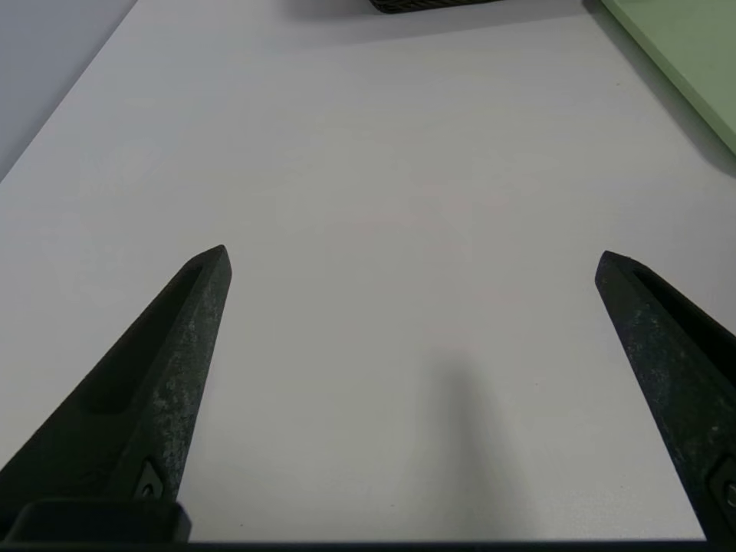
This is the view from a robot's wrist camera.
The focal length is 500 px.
<question>Distance of the point at [422, 254] from the lens?</question>
<answer>22.8 centimeters</answer>
<question>Give the depth of the point at [79, 309] relative to the camera.</question>
<answer>23.5 centimeters</answer>
<question>Looking at this photo, would you say the point at [539, 457] is nearer to the camera than the point at [136, 343]? (Y/N)</question>
<answer>N</answer>
<question>how much further back is the point at [175, 176] compared to the point at [729, 385]</question>
<answer>21.8 centimeters</answer>
<question>If I'm looking through this camera, how far away is the point at [463, 471]?</question>
<answer>16.2 centimeters</answer>
<question>So how far is the point at [422, 254] from the point at [175, 176]?</question>
<answer>16.4 centimeters</answer>
